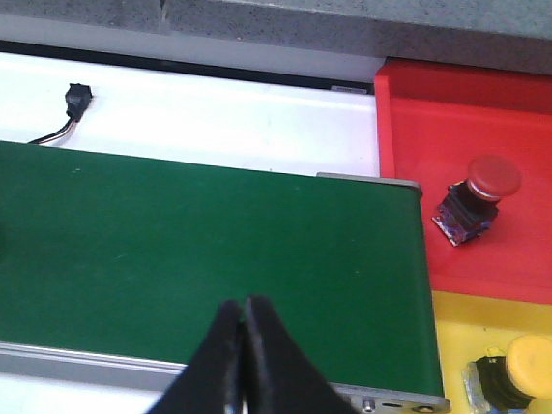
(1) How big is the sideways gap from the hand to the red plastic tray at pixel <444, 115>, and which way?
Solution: Best guess: 20.4 centimeters right.
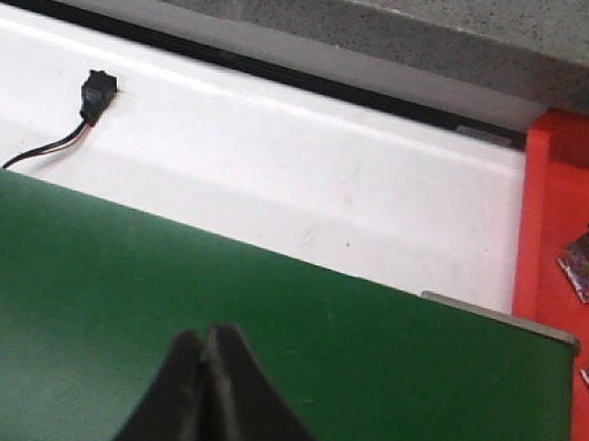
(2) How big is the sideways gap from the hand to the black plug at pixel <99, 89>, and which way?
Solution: Best guess: 7.3 centimeters left.
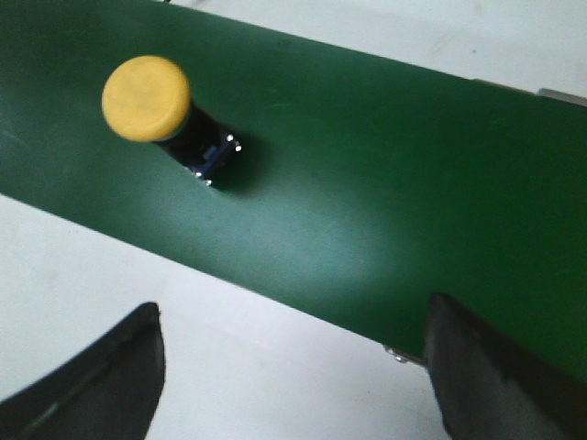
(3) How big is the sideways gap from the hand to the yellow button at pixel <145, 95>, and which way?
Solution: Best guess: 5.5 centimeters left.
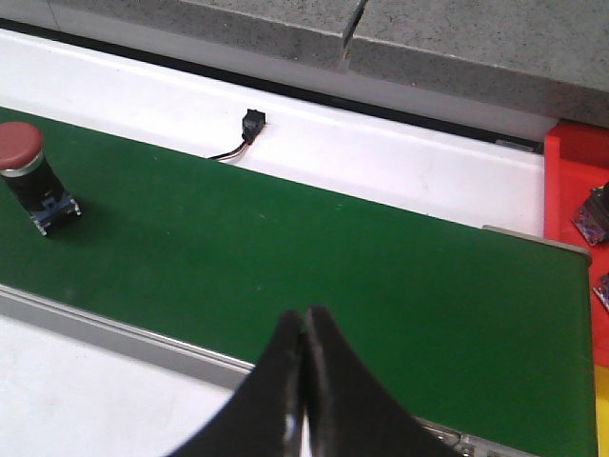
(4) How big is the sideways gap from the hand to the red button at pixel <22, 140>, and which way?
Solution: Best guess: 16.3 centimeters left.
